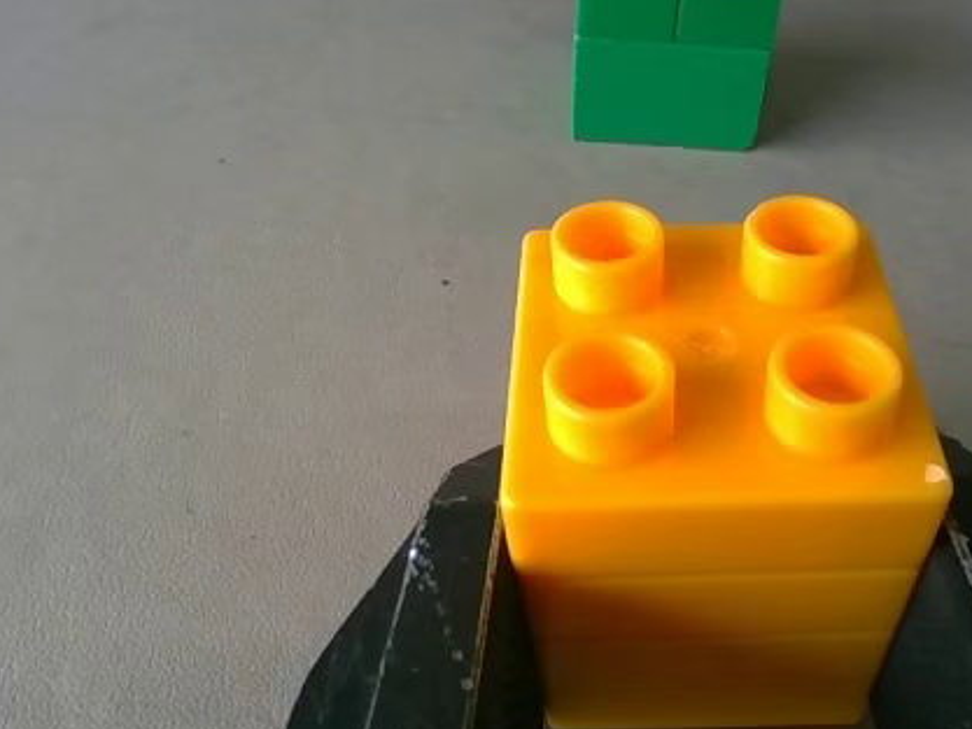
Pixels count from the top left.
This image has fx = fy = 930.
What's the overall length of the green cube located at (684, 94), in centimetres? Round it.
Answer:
3
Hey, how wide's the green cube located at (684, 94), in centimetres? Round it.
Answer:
2
